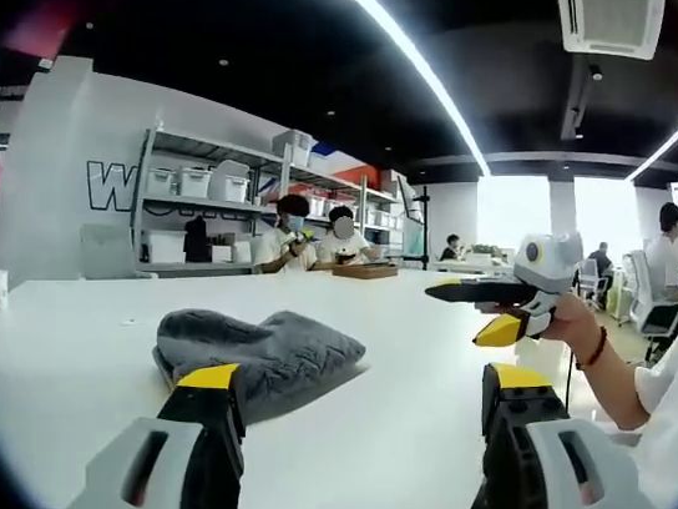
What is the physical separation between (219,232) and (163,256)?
933 mm

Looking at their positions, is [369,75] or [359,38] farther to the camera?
[369,75]

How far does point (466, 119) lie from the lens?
331.7cm

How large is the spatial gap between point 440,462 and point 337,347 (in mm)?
189

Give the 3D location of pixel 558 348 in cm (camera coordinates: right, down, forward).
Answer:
(39.9, 17.7, 33.5)

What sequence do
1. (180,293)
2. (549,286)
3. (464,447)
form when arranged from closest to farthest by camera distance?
(464,447), (549,286), (180,293)

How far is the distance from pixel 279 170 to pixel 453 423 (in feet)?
10.596

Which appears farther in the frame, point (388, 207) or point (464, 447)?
point (388, 207)

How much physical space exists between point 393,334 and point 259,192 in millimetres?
3036

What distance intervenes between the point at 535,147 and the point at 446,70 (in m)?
2.774

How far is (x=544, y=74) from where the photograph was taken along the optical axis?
1.800m

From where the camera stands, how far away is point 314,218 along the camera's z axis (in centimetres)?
334.6

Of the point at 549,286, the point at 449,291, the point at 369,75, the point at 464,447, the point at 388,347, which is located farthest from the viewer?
the point at 369,75

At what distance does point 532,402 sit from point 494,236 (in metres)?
5.888

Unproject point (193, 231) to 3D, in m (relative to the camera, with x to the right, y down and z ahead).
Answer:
(-1.443, -0.222, 2.328)

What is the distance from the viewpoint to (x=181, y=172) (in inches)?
74.48

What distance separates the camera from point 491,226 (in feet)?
16.368

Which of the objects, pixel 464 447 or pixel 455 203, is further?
pixel 455 203

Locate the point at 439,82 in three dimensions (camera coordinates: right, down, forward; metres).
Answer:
(0.940, -1.670, 2.031)

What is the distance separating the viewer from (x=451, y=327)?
0.533 m

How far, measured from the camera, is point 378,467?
0.156 m

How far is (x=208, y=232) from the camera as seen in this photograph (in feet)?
8.965

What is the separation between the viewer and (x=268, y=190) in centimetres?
325.7
